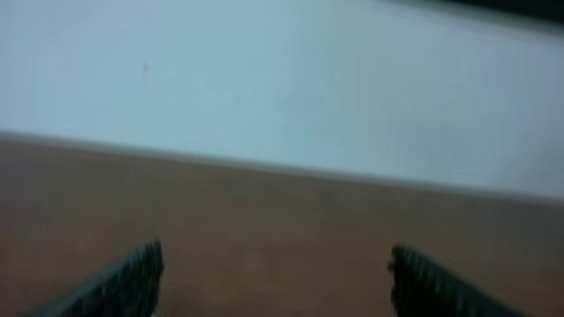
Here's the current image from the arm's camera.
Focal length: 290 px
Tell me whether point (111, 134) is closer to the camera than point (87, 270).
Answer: no
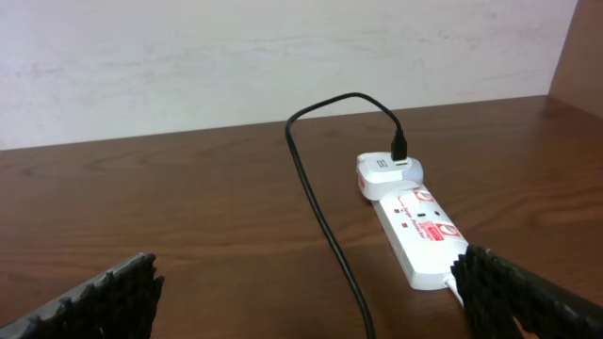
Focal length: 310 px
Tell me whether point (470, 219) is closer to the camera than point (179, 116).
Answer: yes
